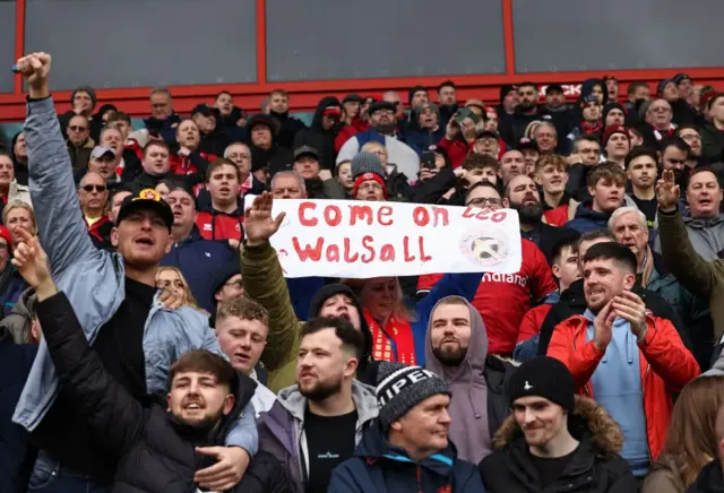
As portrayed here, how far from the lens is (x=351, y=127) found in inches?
564

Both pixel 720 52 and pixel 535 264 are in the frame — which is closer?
pixel 535 264

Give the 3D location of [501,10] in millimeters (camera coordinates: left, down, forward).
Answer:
(-1908, -3221, 17219)

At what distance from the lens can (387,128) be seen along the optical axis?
523 inches

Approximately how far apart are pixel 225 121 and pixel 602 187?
646cm

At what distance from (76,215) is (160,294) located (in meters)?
0.55

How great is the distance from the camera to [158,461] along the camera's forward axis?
5312mm

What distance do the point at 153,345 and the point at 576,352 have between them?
2.28m

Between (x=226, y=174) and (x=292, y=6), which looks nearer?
(x=226, y=174)

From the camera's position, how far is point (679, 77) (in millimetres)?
15562

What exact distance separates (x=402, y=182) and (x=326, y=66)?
5935mm

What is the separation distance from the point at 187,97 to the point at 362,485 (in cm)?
1191

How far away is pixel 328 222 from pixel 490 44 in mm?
9169

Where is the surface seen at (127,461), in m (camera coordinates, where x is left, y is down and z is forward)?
(0.99, 0.91, 5.30)

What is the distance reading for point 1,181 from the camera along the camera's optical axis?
11.5 meters

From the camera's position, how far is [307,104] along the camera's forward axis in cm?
1684

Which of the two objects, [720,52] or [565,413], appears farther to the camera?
[720,52]

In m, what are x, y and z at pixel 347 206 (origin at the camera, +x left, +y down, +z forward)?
(0.10, -0.28, 8.75)

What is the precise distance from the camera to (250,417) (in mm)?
5613

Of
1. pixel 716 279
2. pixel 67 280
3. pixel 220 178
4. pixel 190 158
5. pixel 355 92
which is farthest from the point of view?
pixel 355 92

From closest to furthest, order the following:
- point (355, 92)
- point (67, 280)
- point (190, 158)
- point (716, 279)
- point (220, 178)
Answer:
point (67, 280) → point (716, 279) → point (220, 178) → point (190, 158) → point (355, 92)

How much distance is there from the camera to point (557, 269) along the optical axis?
8344 mm

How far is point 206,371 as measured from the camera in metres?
5.41
